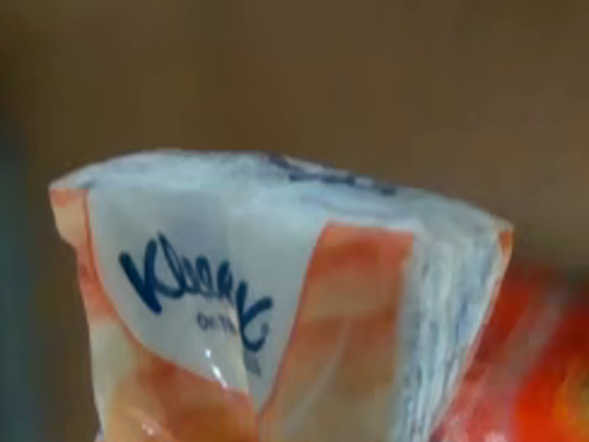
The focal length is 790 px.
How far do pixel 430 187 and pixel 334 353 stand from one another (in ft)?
0.655

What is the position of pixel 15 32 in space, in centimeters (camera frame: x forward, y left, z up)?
(55.7, 19.4, 13.1)

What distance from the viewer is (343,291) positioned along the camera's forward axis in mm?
79

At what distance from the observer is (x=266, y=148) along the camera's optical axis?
0.343 metres

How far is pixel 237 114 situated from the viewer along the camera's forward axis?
1.177 feet

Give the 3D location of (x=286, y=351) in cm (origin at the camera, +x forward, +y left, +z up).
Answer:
(8.1, 0.1, -1.4)

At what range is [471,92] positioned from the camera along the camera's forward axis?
0.256 metres

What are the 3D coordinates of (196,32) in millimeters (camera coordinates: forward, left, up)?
(381, 46, 90)

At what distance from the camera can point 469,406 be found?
218mm

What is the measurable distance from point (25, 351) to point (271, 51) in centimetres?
32.3

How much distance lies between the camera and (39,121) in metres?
0.535

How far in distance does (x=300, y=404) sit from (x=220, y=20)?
0.306m

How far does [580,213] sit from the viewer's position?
22.8 cm

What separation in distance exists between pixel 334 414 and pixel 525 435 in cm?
13.8

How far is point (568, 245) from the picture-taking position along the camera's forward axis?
23.2 cm

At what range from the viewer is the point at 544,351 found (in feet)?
0.662
